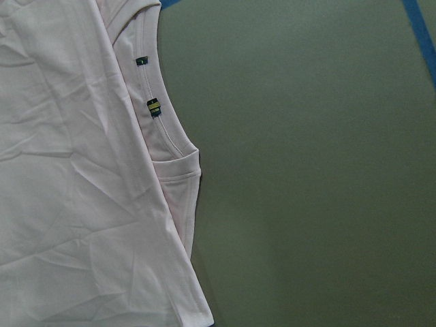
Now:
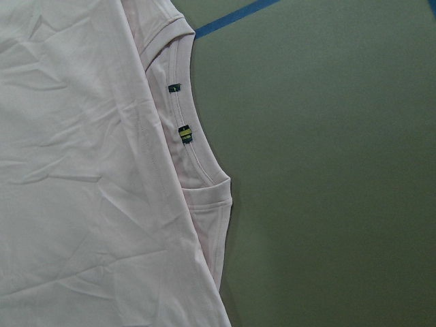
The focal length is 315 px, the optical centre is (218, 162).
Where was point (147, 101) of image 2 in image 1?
[115, 74]
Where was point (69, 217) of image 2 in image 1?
[43, 193]
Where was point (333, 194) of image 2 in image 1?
[296, 162]
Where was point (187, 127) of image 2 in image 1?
[156, 100]
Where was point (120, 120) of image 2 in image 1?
[89, 95]
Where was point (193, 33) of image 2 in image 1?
[159, 3]
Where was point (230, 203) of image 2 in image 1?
[199, 174]
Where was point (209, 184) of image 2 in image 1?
[178, 156]
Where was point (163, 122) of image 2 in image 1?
[131, 96]
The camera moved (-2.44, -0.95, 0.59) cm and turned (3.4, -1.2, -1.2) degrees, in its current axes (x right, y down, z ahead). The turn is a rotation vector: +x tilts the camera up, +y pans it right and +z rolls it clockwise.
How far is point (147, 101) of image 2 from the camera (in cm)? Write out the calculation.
Same point in image 1: (115, 74)
Lens distortion: small
Without the rotation = (115, 74) rotated by (-3.4, 1.2, 1.2) degrees = (125, 92)
Shift in x = 125 - 147 = -22 px
Pixels from centre = 125 - 218 = -93 px
Depth = (focal length × move right - pixels from centre × move ahead) / shift = (315 × (-2.44) - (-93) × 0.59) / (-22) = (-768.6 - (-54.87)) / (-22) = -713.73 / (-22) = 32.4 cm
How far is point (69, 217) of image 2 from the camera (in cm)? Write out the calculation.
Same point in image 1: (43, 193)
Lens distortion: small
Without the rotation = (43, 193) rotated by (-3.4, 1.2, 1.2) degrees = (50, 208)
Shift in x = 50 - 69 = -19 px
Pixels from centre = 50 - 218 = -168 px
Depth = (focal length × move right - pixels from centre × move ahead) / shift = (315 × (-2.44) - (-168) × 0.59) / (-19) = (-768.6 - (-99.12)) / (-19) = -669.48 / (-19) = 35.2 cm
